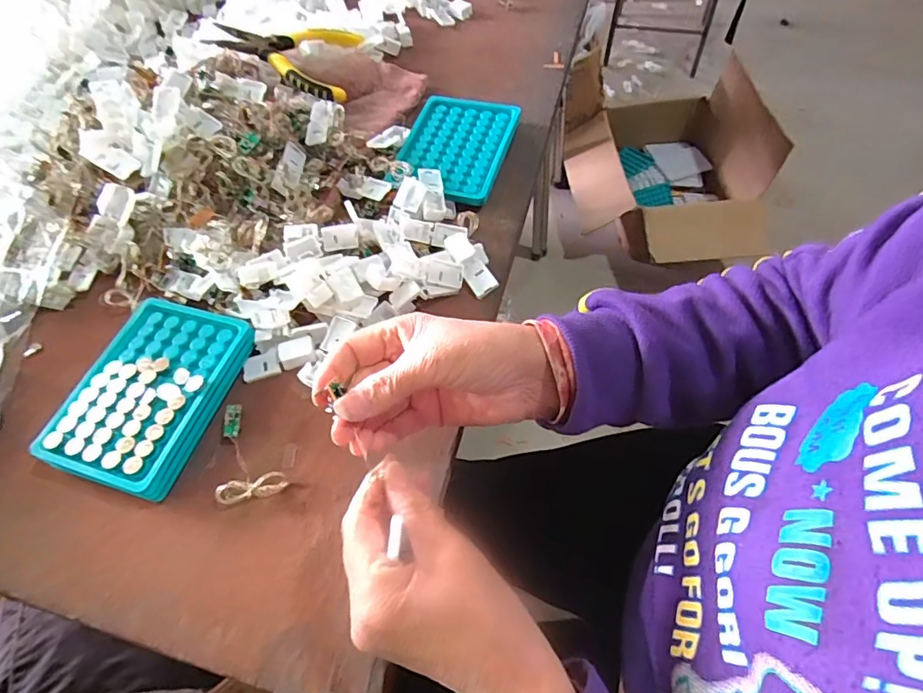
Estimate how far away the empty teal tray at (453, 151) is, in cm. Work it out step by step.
Edge pixels: (497, 103), (455, 202)
Actual span parallel to the image plane ≈ 10.2 cm
Span in pixels = √((497 − 455)² + (202 − 103)²) = 108 px
Focal length ≈ 520 px
Depth = focal length × actual span ÷ span in pixels = 520 × 10.2 ÷ 108 = 49.1 cm
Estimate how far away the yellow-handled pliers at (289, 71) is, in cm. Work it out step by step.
Edge pixels: (203, 42), (363, 39)
Actual span parallel to the image plane ≈ 17.1 cm
Span in pixels = √((363 − 203)² + (42 − 39)²) = 160 px
Depth = focal length × actual span ÷ span in pixels = 520 × 17.1 ÷ 160 = 55.6 cm
